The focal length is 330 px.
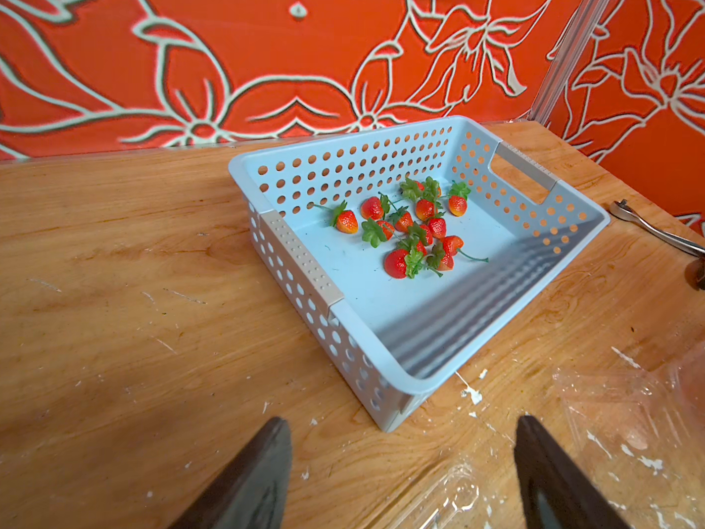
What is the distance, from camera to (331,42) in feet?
1.380

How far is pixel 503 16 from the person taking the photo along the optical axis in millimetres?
503

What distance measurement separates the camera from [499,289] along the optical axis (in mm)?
322

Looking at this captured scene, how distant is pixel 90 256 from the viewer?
290 mm

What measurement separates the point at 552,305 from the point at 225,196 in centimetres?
35.1

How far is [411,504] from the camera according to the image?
0.203m

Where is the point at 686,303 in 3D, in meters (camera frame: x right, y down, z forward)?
(0.405, 0.046, 0.350)

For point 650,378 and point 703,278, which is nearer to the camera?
point 650,378

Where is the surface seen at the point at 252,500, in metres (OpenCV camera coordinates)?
(-0.020, 0.045, 0.075)

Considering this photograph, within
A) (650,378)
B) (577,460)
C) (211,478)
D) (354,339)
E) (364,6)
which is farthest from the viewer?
(364,6)

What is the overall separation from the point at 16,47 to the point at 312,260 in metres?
0.324

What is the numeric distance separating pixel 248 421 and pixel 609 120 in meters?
0.782

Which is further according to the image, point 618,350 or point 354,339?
point 618,350

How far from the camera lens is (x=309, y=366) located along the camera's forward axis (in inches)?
9.92

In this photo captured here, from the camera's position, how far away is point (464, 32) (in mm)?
493

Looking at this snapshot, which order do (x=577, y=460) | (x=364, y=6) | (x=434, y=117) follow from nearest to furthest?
(x=577, y=460)
(x=364, y=6)
(x=434, y=117)

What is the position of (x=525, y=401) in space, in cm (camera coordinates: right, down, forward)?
(13.8, 10.1, 25.1)

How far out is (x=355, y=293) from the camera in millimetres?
297

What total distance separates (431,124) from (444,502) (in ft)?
1.077

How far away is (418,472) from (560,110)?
770mm

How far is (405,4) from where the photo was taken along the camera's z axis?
427 millimetres

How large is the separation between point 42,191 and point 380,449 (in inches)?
13.61

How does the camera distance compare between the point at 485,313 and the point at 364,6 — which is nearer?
the point at 485,313
